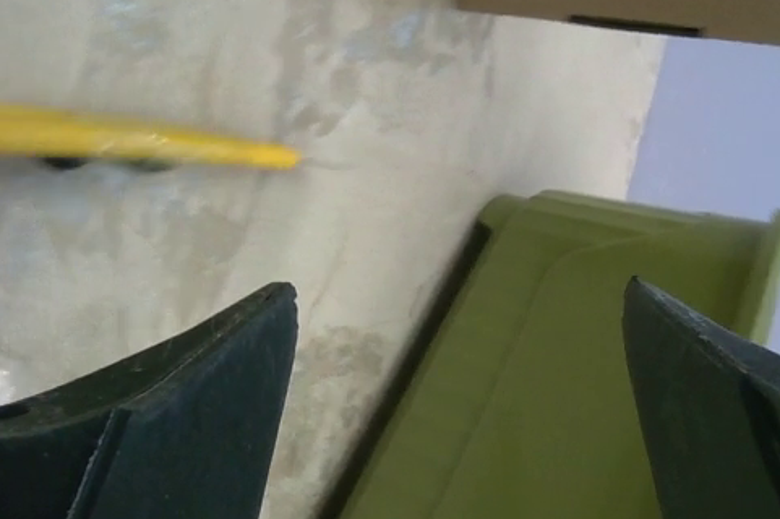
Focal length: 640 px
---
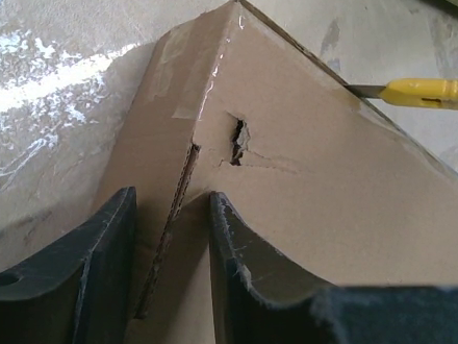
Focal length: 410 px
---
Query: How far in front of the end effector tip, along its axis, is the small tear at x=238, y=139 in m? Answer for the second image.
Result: 0.020
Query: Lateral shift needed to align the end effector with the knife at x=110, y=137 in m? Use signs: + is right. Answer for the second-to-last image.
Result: -0.096
